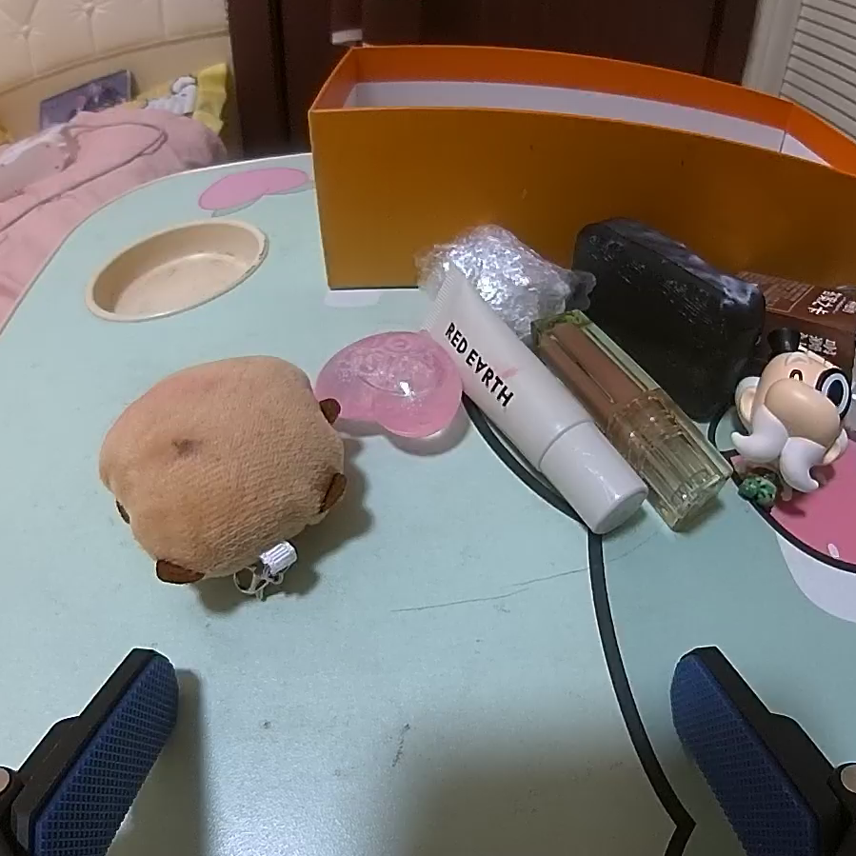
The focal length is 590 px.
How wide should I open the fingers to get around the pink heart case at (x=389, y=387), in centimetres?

3.7

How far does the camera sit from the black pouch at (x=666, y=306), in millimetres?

146

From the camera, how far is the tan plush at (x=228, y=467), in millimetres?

112

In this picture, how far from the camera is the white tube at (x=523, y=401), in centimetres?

13.9

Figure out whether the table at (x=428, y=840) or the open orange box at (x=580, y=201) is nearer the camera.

table

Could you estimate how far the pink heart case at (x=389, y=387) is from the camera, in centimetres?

14.8

